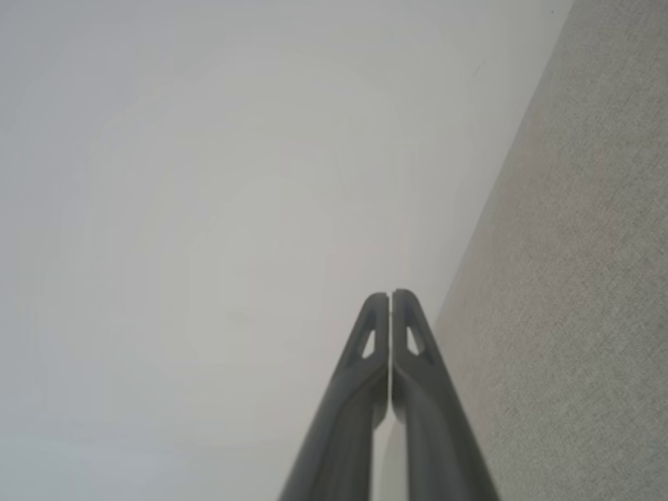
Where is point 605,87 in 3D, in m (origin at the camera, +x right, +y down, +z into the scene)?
(0.170, -0.103, 0.229)

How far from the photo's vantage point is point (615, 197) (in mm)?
204

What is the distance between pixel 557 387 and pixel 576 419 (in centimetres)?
2.4

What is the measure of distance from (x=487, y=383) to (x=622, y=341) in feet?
0.508

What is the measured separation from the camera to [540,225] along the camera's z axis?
0.931ft

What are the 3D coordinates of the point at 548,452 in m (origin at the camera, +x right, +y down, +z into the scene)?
(0.129, 0.123, 0.232)

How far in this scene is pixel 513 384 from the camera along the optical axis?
28.4 cm

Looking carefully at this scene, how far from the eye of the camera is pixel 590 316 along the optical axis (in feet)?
0.693

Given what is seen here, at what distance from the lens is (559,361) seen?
23.4cm

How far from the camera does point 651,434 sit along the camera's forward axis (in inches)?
6.37

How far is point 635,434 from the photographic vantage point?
17.0cm

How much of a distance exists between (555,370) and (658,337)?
8.0cm

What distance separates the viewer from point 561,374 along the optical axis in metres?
0.230

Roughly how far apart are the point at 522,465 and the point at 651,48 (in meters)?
0.265

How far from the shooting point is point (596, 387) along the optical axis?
0.200 meters

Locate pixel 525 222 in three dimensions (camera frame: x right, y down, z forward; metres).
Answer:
(0.154, -0.022, 0.308)

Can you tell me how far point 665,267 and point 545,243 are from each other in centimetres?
10.6

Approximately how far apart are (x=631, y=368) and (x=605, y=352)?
0.058 ft
